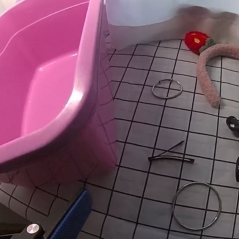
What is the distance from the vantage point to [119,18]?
1.102 feet

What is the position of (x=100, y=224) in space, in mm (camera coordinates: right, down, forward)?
(-36, 152, 244)

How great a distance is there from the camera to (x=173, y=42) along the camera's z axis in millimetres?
390

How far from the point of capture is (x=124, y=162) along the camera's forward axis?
284 millimetres

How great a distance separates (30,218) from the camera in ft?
0.86

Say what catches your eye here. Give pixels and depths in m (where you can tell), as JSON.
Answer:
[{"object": "pink tub", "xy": [24, 80], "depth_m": 0.396}, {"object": "large metal bangle", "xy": [196, 205]}, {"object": "small ring", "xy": [167, 89]}, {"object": "checked cloth", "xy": [135, 122], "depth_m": 0.312}, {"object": "pink strawberry headband", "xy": [230, 50], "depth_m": 0.319}]

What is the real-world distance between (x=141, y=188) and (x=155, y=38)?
320 millimetres

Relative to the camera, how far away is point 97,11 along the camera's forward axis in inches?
6.70

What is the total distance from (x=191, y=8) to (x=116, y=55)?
0.19 metres

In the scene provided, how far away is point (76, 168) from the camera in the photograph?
0.777ft

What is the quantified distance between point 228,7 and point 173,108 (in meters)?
0.25

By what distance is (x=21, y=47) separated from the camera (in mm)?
380

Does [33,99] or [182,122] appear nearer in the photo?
[182,122]

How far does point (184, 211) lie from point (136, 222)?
0.07m

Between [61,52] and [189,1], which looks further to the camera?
[61,52]

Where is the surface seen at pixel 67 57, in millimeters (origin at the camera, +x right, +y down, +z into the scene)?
(-135, -154, 437)

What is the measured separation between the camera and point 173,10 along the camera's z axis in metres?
0.33

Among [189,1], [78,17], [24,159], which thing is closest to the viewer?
[24,159]
